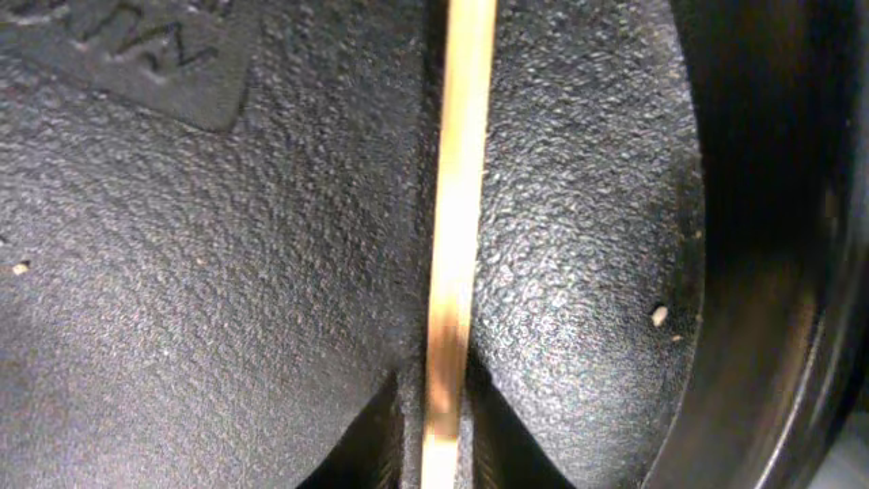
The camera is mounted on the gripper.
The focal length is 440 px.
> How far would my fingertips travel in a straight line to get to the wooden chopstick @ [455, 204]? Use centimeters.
The gap is 4.8 cm.
